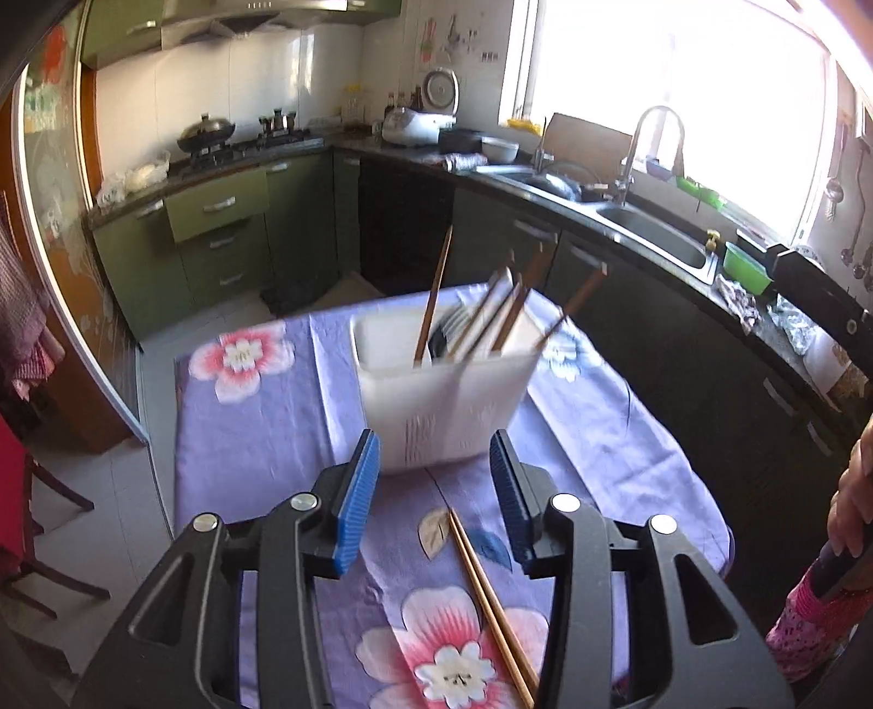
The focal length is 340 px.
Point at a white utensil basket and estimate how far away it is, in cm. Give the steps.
Pixel: (435, 412)
Edges: (361, 397), (536, 362)
Apparent size = √((536 − 361)² + (397 − 362)²) = 178 px
Physical size ≈ 13.2 cm
Depth = focal length × physical size ÷ apparent size = 340 × 13.2 ÷ 178 = 25.2 cm
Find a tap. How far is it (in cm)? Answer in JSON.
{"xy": [626, 180], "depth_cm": 89.1}
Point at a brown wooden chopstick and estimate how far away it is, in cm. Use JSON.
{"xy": [425, 333], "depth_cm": 25.8}
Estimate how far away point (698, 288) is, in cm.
56.5
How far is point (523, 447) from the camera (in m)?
0.36
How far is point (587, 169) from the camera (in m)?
1.03
